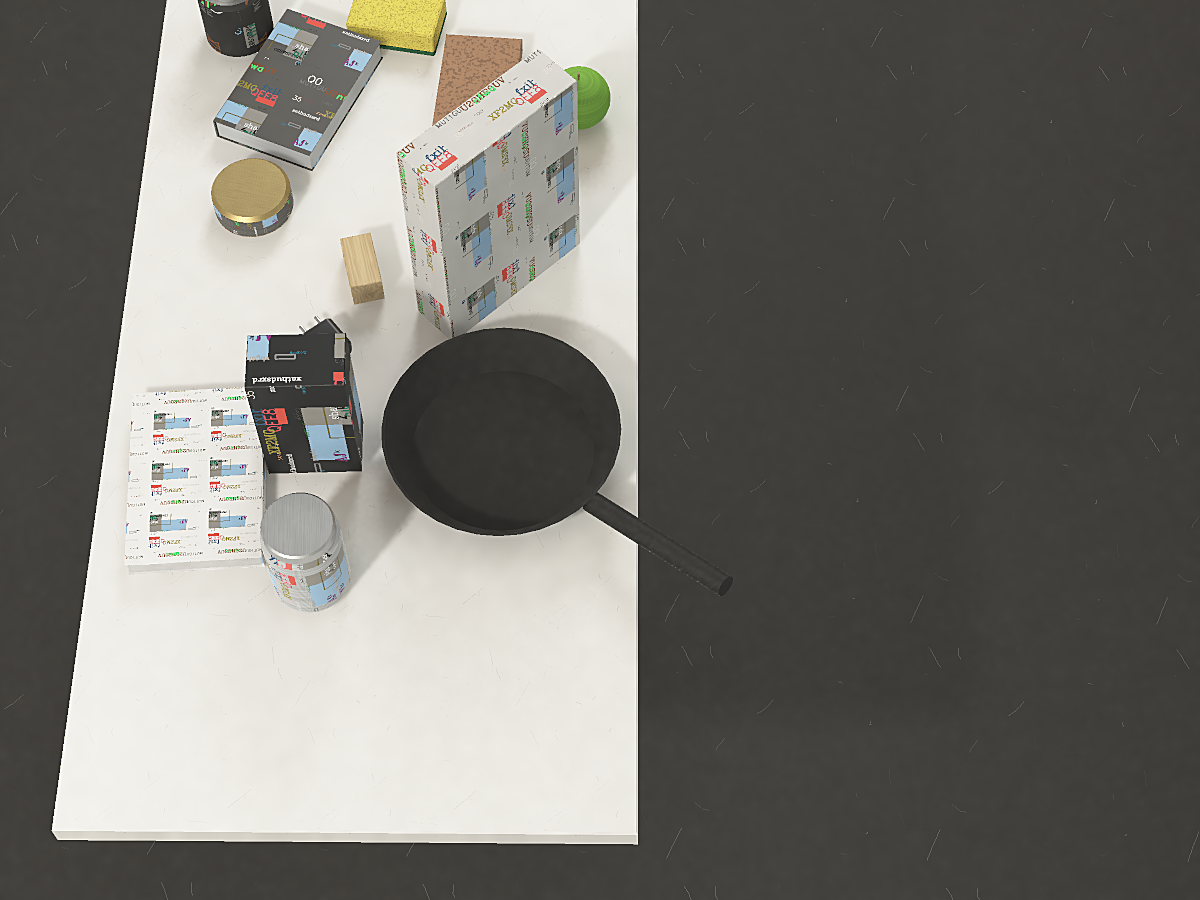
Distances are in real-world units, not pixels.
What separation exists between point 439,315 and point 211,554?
34.5 centimetres

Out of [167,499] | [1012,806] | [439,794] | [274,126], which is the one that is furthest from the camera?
[1012,806]

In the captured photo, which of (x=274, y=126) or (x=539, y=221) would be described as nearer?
(x=539, y=221)

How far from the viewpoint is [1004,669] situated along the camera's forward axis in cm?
272.7

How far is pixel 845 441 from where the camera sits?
289.0cm

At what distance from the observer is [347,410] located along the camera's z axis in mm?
2067

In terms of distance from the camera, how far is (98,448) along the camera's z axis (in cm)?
288.7

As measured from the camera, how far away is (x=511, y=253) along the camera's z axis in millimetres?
2211

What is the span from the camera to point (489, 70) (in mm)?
2400

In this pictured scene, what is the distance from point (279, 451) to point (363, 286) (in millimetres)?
219

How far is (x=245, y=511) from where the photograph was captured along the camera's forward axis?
2.129 m

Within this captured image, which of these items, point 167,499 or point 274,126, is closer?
point 167,499

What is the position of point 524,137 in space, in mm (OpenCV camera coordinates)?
(-73, -301, 2070)

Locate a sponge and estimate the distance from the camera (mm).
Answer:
(400, 23), 2416 mm

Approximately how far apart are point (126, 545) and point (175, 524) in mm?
51

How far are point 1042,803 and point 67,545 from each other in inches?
50.86

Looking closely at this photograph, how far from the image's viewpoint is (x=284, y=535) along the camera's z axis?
200.6 centimetres

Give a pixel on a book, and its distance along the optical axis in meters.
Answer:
[298,89], 2.378 meters

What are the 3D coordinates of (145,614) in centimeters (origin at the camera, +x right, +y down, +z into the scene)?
(-44.4, 16.1, 209.8)
